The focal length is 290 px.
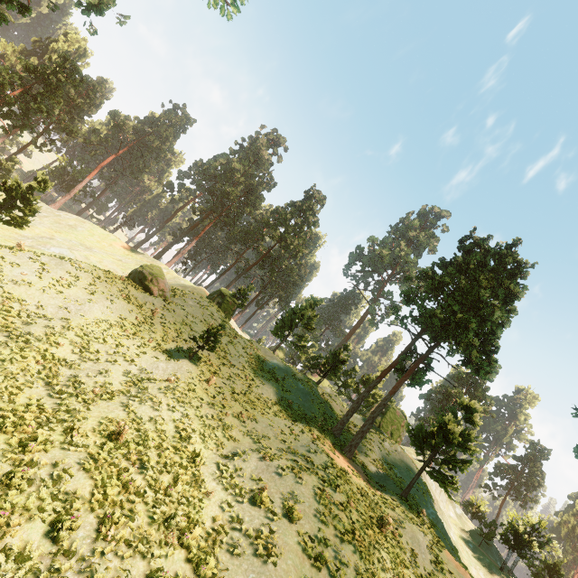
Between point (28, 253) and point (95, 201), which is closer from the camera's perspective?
point (28, 253)

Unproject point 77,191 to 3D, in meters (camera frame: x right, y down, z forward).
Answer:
(-42.89, -19.85, 58.53)

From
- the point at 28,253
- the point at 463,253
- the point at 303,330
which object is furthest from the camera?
the point at 303,330

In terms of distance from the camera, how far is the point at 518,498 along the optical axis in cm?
5962

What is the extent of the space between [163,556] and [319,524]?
6435 millimetres

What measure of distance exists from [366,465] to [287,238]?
38480 mm

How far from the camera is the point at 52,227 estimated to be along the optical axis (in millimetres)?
44531

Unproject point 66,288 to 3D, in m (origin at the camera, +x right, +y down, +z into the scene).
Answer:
(-15.91, -0.03, 20.66)

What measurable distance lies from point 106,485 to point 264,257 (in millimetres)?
51287

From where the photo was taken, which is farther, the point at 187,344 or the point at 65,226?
the point at 65,226

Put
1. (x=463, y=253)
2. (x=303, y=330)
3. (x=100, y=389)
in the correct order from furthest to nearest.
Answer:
(x=303, y=330) → (x=463, y=253) → (x=100, y=389)

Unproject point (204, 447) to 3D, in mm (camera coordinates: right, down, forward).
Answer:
(-4248, 7974, 14539)

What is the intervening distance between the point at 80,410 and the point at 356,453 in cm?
2182

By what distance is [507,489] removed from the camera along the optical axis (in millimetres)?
61375

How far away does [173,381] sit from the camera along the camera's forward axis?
721 inches

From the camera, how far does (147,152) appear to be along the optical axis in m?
64.6

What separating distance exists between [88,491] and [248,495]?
616cm

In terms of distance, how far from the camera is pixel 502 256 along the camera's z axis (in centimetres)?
2669

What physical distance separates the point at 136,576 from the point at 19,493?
162 inches

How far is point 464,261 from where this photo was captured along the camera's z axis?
2766 centimetres

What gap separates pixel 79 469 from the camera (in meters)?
9.80

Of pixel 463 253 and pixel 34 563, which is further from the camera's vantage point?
pixel 463 253

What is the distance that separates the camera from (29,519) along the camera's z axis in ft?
25.8
